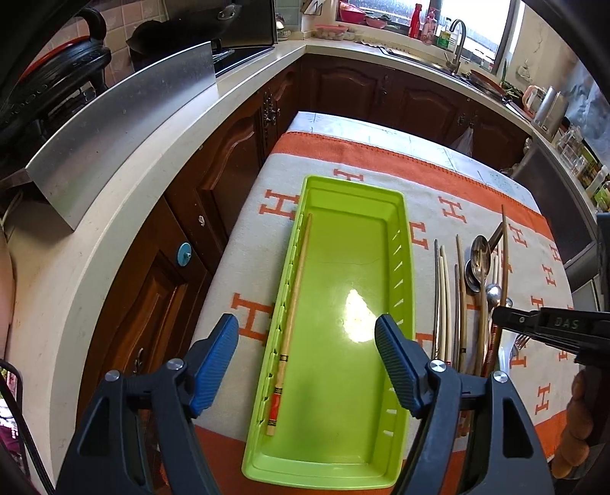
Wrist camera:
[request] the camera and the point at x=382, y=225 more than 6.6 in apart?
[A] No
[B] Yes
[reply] [B] Yes
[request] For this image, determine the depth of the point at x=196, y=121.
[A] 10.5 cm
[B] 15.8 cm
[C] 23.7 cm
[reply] [C] 23.7 cm
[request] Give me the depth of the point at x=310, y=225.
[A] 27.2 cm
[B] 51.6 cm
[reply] [A] 27.2 cm
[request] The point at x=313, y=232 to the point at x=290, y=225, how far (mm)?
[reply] 29 mm
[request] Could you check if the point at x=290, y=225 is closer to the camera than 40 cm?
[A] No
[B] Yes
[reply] [B] Yes
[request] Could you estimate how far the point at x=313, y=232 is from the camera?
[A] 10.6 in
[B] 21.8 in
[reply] [A] 10.6 in
